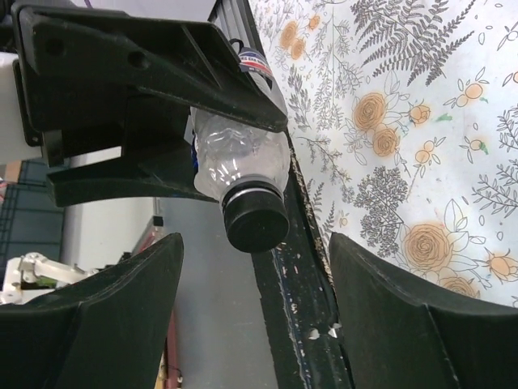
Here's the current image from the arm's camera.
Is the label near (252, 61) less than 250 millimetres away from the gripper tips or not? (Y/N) Y
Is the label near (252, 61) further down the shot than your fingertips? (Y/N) N.
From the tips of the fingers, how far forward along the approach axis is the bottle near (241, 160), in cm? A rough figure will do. 4 centimetres ahead.
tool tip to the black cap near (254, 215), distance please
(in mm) I'd put it at 16 millimetres.
